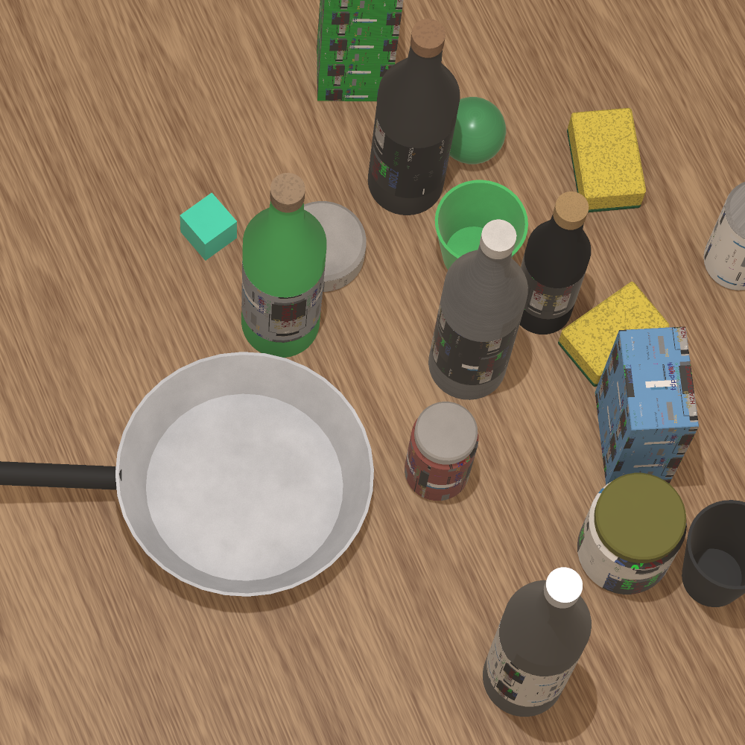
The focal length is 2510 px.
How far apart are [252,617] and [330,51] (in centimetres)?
55.1

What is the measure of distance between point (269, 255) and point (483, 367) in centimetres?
24.4

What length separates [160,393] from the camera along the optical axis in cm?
236.2

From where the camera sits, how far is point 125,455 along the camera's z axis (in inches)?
92.08

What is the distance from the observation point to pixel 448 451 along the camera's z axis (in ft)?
7.46

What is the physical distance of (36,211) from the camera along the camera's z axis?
2.46 m

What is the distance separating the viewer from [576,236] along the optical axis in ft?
7.45

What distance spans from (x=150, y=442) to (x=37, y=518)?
0.13 m

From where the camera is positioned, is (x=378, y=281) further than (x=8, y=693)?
Yes

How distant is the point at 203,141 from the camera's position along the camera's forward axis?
2.50 metres

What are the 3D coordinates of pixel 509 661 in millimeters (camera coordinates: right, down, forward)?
(118, 250, 2175)

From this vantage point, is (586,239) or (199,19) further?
(199,19)

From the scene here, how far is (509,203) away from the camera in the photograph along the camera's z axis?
2426mm

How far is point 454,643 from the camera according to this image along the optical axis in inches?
91.74

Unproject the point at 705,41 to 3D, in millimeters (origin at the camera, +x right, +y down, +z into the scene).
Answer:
(341, -340, 2575)

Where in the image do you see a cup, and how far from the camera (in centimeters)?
(471, 215), 246.4 centimeters

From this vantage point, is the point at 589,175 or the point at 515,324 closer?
the point at 515,324

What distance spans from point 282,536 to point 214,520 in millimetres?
66
